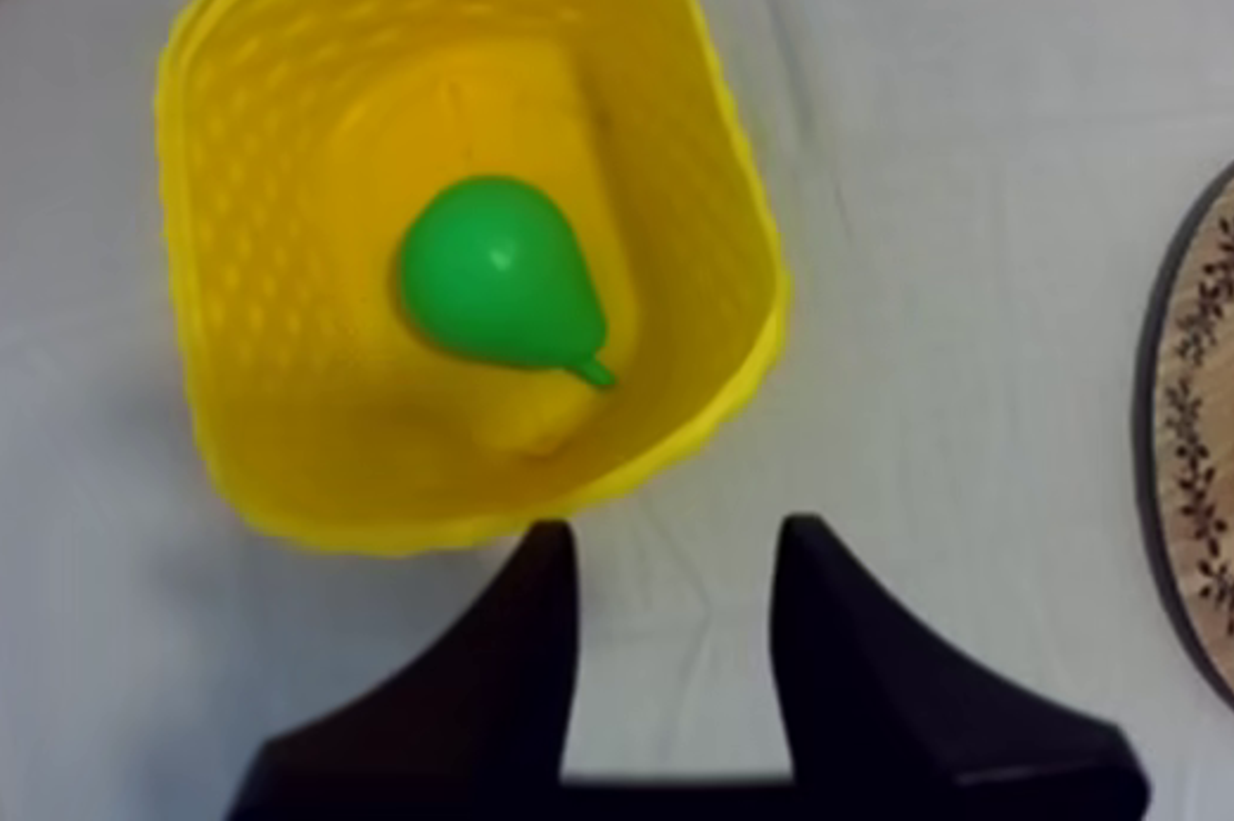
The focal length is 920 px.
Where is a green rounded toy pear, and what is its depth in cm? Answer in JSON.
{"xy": [492, 274], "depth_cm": 32.3}
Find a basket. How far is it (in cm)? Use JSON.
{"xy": [399, 60], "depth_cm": 37.3}
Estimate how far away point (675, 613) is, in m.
0.368
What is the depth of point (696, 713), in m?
0.362
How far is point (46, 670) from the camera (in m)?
0.373
